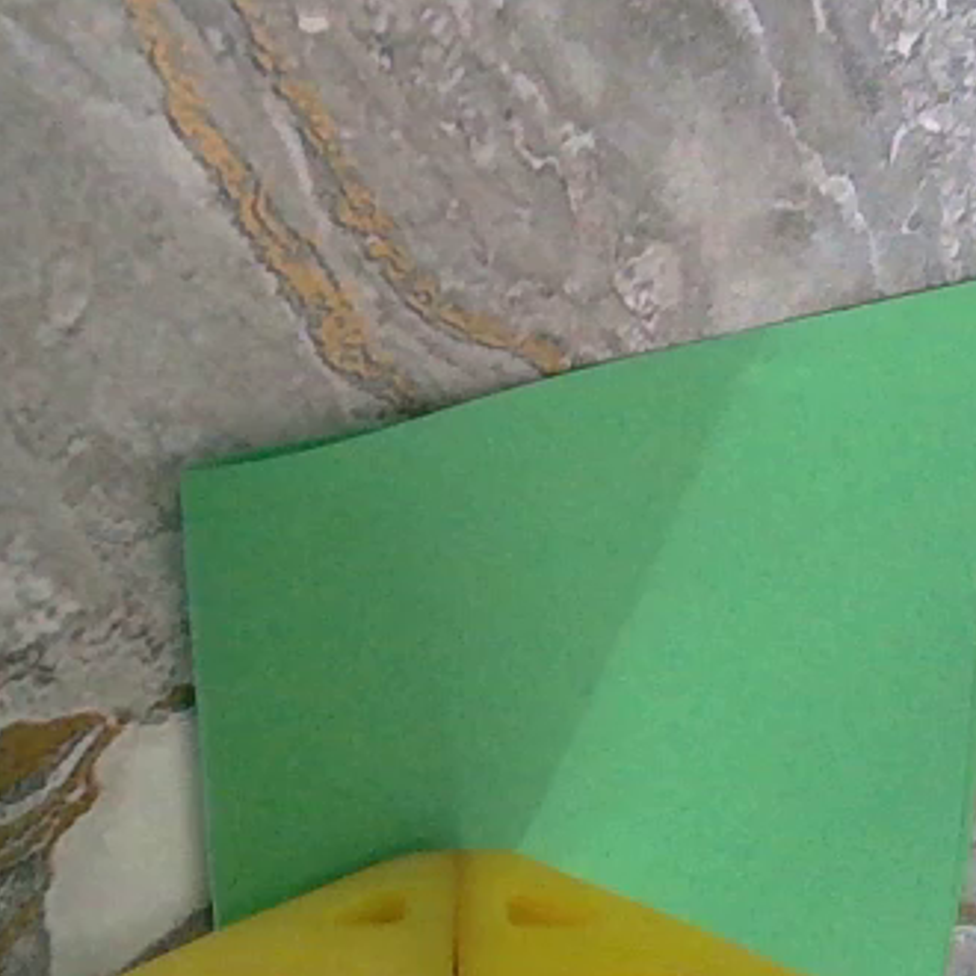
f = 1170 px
What is the thin bright green paper sheet located at (637, 622)'s position relative to the fingertips, in the tool frame?
-> Right: 0.6 inches, then up: 0.8 inches, then forward: 0.6 inches
